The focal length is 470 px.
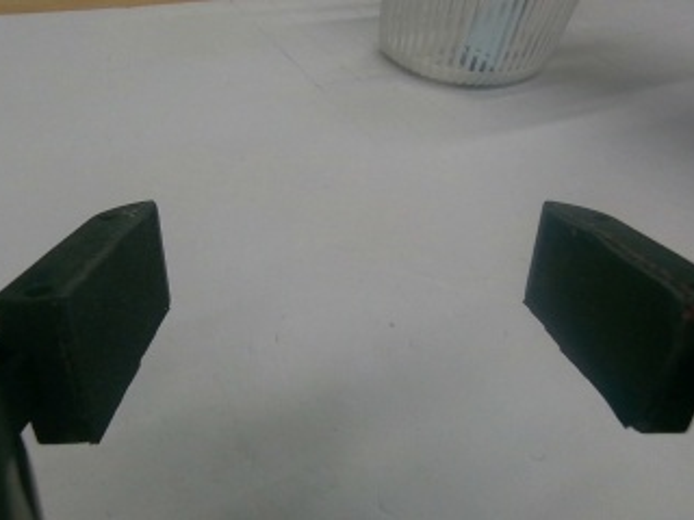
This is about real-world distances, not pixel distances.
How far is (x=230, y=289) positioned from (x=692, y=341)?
0.14 metres

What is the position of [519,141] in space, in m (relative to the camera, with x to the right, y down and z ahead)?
(0.099, -0.068, 0.277)

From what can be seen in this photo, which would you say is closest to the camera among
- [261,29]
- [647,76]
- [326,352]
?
[326,352]

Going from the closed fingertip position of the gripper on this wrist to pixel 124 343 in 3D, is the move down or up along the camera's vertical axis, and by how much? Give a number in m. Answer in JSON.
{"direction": "down", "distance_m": 0.020}

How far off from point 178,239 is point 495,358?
0.425 feet

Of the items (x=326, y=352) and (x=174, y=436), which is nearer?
(x=174, y=436)

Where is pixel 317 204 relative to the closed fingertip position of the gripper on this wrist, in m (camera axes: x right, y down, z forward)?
(-0.013, -0.021, 0.106)

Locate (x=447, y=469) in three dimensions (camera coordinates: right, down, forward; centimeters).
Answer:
(3.0, 6.2, 14.0)

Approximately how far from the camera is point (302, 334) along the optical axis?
165 mm

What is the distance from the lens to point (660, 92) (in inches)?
13.92

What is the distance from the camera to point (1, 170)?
0.20m

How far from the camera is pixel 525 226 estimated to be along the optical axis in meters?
0.22

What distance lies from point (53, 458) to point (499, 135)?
262 millimetres

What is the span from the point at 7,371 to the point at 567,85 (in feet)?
1.21

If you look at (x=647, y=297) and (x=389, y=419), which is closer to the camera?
(x=647, y=297)

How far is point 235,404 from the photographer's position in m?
0.14

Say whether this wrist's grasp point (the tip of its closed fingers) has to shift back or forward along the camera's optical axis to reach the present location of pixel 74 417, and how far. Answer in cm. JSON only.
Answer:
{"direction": "back", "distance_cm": 3.8}

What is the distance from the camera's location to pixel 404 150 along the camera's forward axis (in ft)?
0.83

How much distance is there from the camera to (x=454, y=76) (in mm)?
305

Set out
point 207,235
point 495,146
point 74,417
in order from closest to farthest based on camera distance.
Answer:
point 74,417
point 207,235
point 495,146

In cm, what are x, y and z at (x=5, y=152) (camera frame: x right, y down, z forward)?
(-15.8, -5.0, 20.9)

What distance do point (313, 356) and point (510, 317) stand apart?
0.259 feet

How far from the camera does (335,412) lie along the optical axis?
14.7 cm

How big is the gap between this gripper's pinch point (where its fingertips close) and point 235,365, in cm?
7.0

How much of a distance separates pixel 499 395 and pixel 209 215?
0.439 feet

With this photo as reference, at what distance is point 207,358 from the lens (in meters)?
0.15

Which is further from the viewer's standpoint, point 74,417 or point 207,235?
point 207,235
